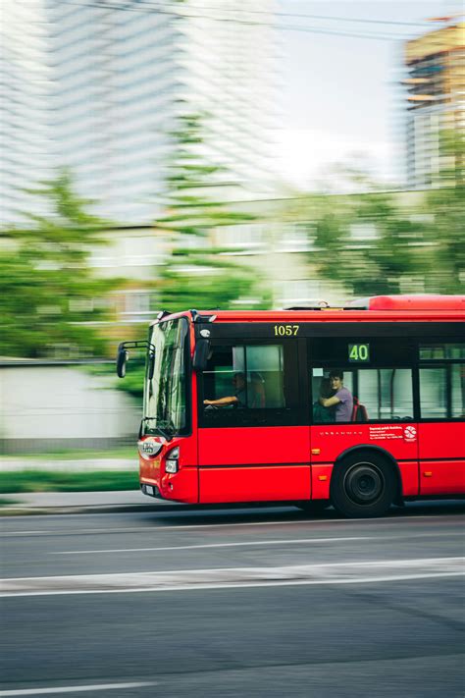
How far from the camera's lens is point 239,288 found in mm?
27312

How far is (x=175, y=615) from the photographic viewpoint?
23.2ft

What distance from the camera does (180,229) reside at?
27391 mm

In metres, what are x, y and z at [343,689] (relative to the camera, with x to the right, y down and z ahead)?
(0.58, 1.77, 5.27)

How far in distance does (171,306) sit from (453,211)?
8.04 meters

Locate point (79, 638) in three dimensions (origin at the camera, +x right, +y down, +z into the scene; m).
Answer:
(-0.96, 1.83, 6.41)

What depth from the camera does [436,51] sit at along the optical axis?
32.8m

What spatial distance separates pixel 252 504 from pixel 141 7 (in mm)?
10910

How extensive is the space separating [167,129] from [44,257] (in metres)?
4.97

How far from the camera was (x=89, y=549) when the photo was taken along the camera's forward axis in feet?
35.4

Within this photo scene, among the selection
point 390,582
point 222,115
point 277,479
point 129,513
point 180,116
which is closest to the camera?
point 390,582

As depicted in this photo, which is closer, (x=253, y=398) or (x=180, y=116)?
(x=253, y=398)

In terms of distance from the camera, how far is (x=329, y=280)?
96.9ft

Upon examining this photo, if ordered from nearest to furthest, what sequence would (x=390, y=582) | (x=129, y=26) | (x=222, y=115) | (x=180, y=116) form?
(x=390, y=582) < (x=180, y=116) < (x=222, y=115) < (x=129, y=26)

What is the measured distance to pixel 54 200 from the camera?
95.8 ft

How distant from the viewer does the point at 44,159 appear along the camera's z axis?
102ft

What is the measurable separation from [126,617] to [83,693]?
182 cm

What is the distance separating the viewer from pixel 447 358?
14422 millimetres

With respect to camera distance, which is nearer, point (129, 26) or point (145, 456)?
point (145, 456)

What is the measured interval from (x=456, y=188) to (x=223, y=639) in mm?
22722

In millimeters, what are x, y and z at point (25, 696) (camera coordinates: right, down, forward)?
(-1051, 1759, 5145)

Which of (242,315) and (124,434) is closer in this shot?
(242,315)

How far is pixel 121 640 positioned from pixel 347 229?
23707 mm
